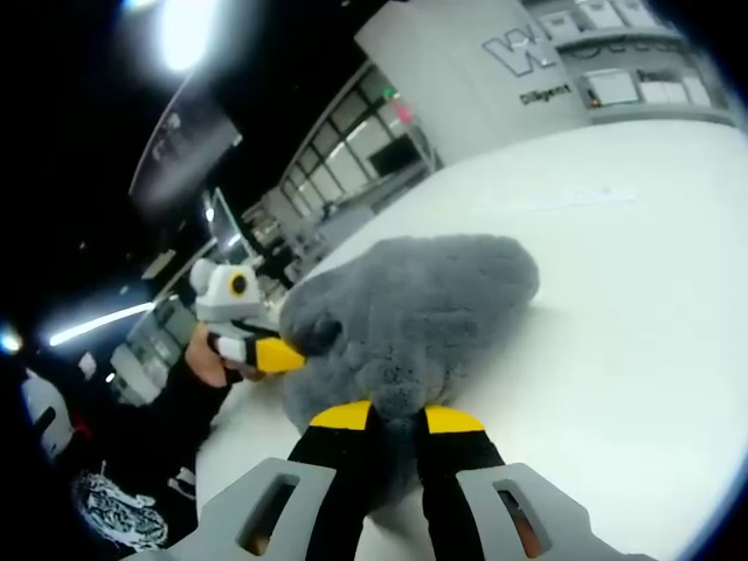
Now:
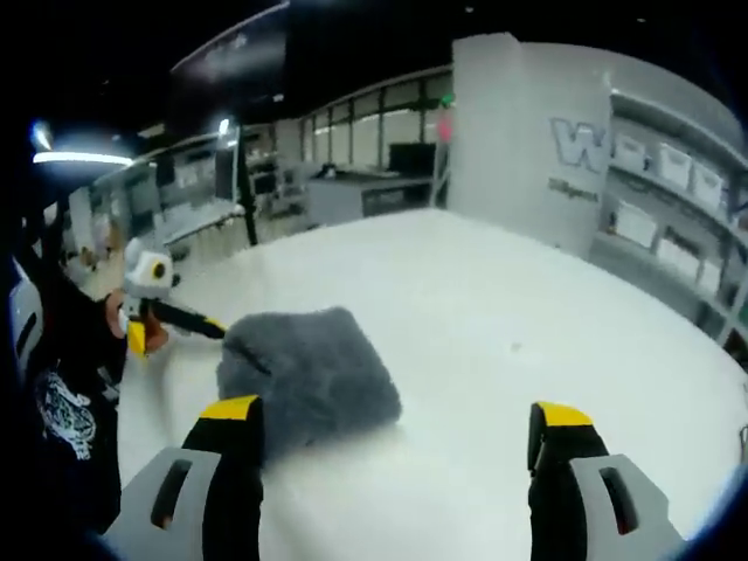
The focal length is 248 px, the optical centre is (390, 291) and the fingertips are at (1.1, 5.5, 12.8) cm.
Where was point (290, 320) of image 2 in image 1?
[353, 266]
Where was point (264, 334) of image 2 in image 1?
[337, 296]
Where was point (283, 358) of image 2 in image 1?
[370, 306]
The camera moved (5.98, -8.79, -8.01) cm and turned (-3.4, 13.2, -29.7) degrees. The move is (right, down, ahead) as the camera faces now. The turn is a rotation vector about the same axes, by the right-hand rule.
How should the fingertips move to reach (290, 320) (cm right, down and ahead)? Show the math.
Same point in image 1: (353, 266)
Lens distortion: small
Without the rotation = (353, 266) rotated by (3.4, -13.2, 29.7) degrees = (316, 219)
Parallax in y = 219 - 320 = -101 px
Pixels from centre = 219 - 291 = -72 px
Depth = (focal length × move down - pixels from centre × move ahead) / parallax = (248 × (-8.79) - (-72) × (-8.01)) / (-101) = (-2179.92 - 576.72) / (-101) = -2756.64 / (-101) = 27.3 cm
Right of the camera ≈ -11.8 cm
Down from the camera ≈ 3.5 cm
Offset = (right, down, depth) - fingertips = (-11.8, 3.5, 27.3) - (1.1, 5.5, 12.8) = (-12.9, -2.0, 14.5) cm
Between the fingers? no
